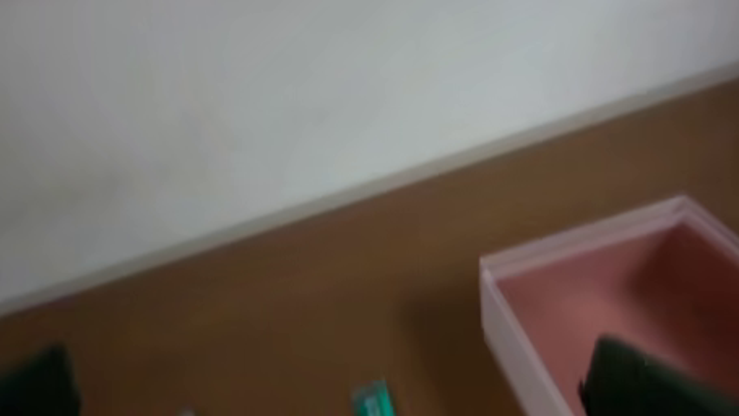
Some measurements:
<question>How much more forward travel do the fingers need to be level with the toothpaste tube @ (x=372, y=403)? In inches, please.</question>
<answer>about 10.3 inches</answer>
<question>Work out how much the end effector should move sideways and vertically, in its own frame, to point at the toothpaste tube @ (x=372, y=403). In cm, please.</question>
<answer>right by 3.3 centimetres, then down by 31.0 centimetres</answer>
